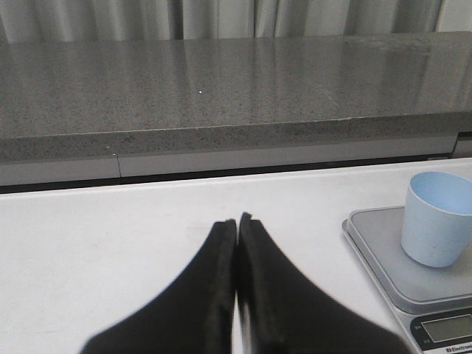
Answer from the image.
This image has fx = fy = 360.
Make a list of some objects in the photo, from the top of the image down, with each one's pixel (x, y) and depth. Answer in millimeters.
light blue cup: [437, 226]; 354 mm
gray digital scale: [433, 307]; 358 mm

